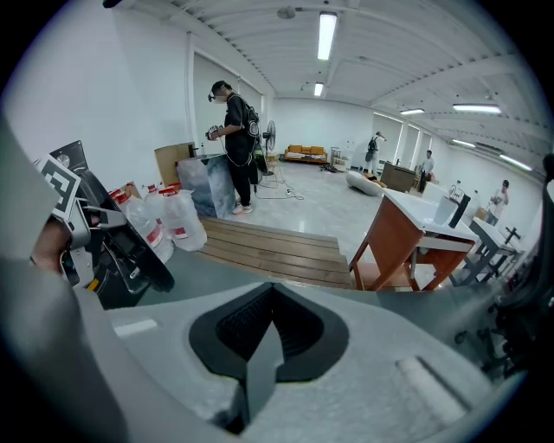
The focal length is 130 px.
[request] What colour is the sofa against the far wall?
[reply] Orange
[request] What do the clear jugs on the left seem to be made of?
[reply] Clear plastic
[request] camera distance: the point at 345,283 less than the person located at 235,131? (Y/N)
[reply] Y
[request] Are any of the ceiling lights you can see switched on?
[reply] Yes, they are on.
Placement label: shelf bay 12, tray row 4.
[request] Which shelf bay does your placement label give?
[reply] The label gives shelf bay 12.
